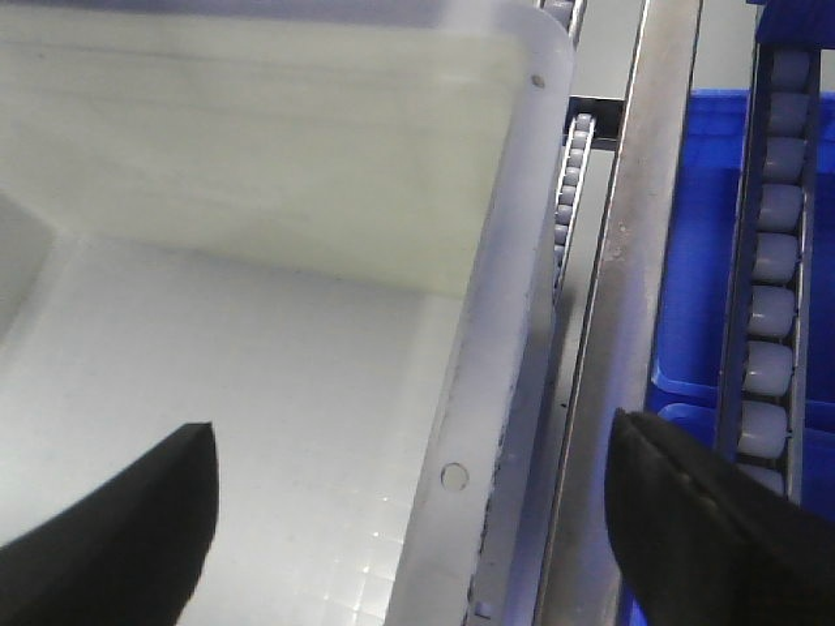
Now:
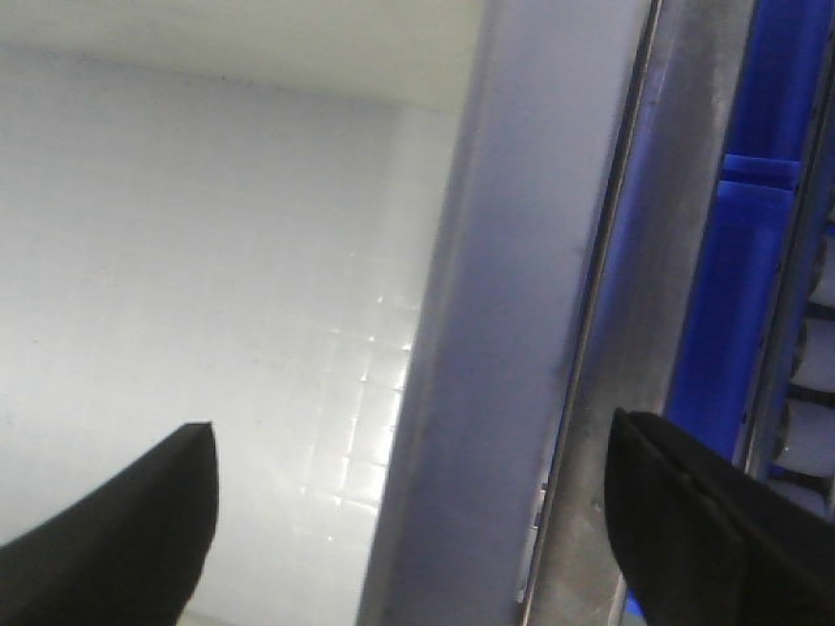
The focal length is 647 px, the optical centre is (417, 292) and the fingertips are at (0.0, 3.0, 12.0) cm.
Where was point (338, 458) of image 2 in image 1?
[358, 576]
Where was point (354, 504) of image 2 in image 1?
[368, 617]
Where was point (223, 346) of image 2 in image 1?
[270, 470]
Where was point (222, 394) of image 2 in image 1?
[264, 511]
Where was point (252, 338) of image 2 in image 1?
[295, 464]
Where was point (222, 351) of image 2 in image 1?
[268, 474]
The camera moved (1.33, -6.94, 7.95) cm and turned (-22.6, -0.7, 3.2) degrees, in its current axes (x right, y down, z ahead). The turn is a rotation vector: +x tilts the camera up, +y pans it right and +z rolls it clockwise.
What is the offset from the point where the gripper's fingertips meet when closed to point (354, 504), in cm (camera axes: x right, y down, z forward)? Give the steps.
In image 1: (368, 617)
Lens distortion: small
Corrected for the turn = (368, 617) rotated by (22.6, 0.7, -3.2) degrees = (390, 340)
Disparity in y = 340 - 504 = -164 px
Pixels from centre = 340 - 292 = 48 px
Depth = (focal length * move down - pixels from centre * move ahead) / disparity = (647 * (-6.94) - 48 * 7.95) / (-164) = (-4490.18 - 381.6) / (-164) = -4871.78 / (-164) = 29.7 cm
Right of the camera = (x - centre x) * depth / focal length = (354 - 417) * 29.7 / 647 = -2.9 cm
Down from the camera = (y - centre y) * depth / focal length = (504 - 292) * 29.7 / 647 = 9.7 cm
From the fingertips = (right, down, depth) - fingertips = (-2.9, 9.7, 29.7) - (0.0, 3.0, 12.0) = (-2.9, 6.7, 17.7) cm
If I closed now, would that point be between the fingertips? no
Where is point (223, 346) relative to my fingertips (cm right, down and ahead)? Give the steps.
In image 1: (270, 470)
Lens distortion: small
Corrected for the turn = (270, 470) rotated by (22.6, 0.7, -3.2) degrees = (285, 218)
Disparity in y = 218 - 346 = -128 px
Pixels from centre = 218 - 292 = -74 px
Depth = (focal length * move down - pixels from centre * move ahead) / disparity = (647 * (-6.94) - (-74) * 7.95) / (-128) = (-4490.18 - (-588.3)) / (-128) = -3901.88 / (-128) = 30.5 cm
Right of the camera = (x - centre x) * depth / focal length = (223 - 417) * 30.5 / 647 = -9.1 cm
Down from the camera = (y - centre y) * depth / focal length = (346 - 292) * 30.5 / 647 = 2.5 cm
From the fingertips = (right, down, depth) - fingertips = (-9.1, 2.5, 30.5) - (0.0, 3.0, 12.0) = (-9.1, -0.5, 18.5) cm
If I closed now, would that point be between the fingertips? no
